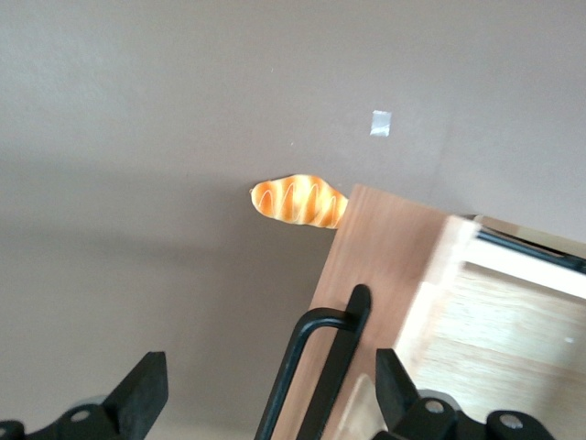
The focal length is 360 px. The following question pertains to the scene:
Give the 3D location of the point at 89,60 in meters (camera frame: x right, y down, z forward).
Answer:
(-0.232, -0.184, 0.395)

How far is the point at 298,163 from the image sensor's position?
0.453 metres

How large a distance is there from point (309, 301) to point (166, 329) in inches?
7.70

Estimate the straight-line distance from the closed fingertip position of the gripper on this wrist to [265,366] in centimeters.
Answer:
37.3

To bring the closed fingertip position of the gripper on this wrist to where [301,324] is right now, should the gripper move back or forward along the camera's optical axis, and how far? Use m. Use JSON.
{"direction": "forward", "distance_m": 0.045}

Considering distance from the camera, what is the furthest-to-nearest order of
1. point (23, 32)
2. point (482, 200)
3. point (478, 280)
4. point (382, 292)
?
1. point (482, 200)
2. point (23, 32)
3. point (478, 280)
4. point (382, 292)

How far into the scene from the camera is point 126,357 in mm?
473

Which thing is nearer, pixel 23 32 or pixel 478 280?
pixel 478 280

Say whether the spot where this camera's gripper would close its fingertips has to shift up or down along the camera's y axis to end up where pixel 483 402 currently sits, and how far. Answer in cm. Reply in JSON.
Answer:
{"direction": "down", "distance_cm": 11.2}

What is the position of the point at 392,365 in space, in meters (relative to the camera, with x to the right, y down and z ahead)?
(0.036, 0.052, 0.131)

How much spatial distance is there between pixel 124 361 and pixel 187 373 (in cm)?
8.5

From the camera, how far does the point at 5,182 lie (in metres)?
0.409

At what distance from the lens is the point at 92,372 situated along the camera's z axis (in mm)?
471

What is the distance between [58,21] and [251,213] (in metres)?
0.296

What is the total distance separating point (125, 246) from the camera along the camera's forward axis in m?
0.443

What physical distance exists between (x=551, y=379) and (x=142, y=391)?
0.364m

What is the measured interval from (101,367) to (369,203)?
43.8 centimetres

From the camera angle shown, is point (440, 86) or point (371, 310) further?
point (440, 86)

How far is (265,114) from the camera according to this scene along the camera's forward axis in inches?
17.11

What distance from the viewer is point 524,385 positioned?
1.071 ft

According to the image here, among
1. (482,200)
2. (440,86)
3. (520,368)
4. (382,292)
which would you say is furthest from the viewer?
(482,200)

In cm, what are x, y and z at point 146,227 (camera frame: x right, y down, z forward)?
(-18.6, 0.3, 44.2)

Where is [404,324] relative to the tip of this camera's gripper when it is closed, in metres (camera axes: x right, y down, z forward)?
(0.064, -0.005, 0.007)

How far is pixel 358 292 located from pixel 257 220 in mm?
267

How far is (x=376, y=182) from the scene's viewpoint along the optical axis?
474 mm

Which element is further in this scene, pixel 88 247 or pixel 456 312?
pixel 88 247

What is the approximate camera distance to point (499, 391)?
326 millimetres
